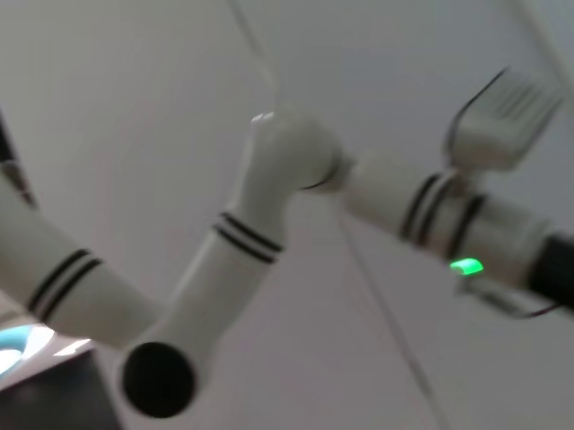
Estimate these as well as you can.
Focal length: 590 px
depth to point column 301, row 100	33.5 in
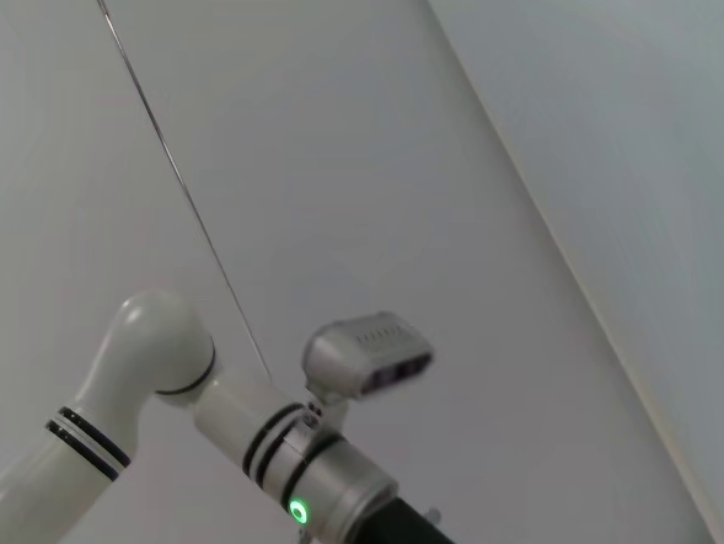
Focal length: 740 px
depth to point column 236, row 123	34.4 in
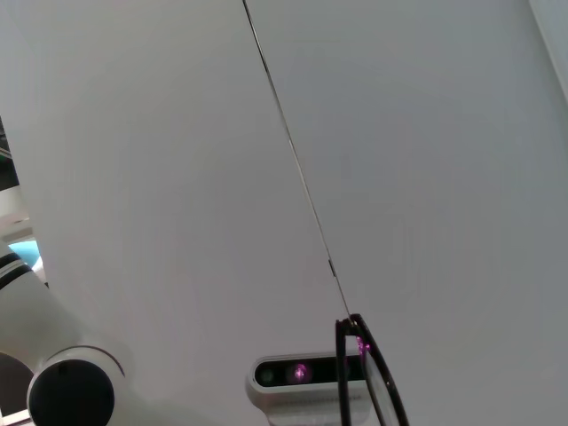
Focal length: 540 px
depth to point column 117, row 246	30.1 in
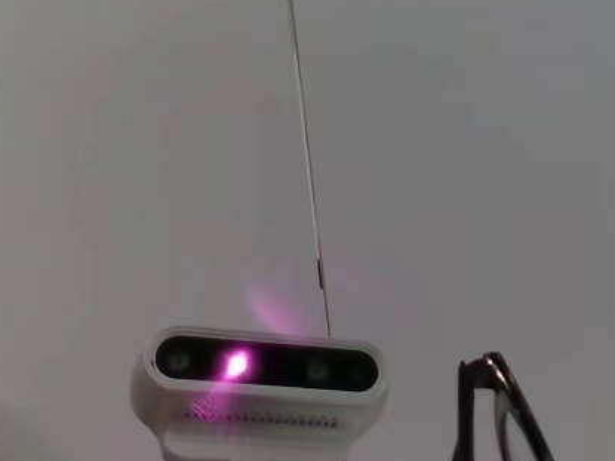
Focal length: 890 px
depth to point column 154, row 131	28.6 in
